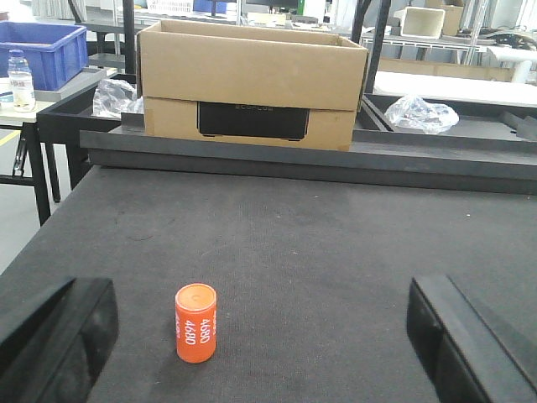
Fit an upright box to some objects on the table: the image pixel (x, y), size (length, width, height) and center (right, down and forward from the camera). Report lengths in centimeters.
- orange bottle: [195, 304]; [4.4, 4.3, 8.1]; [-8.4, 14.4, 48.6] cm

